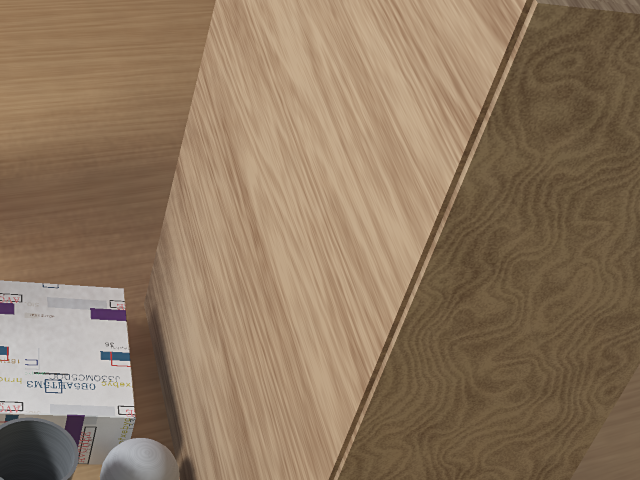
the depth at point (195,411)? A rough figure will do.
It's 42 inches away.
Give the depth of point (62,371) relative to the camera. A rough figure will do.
It's roughly 43 inches from the lens.
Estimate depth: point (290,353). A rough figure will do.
Around 33 inches.
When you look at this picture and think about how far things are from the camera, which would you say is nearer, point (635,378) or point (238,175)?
It looks like point (238,175) is nearer.
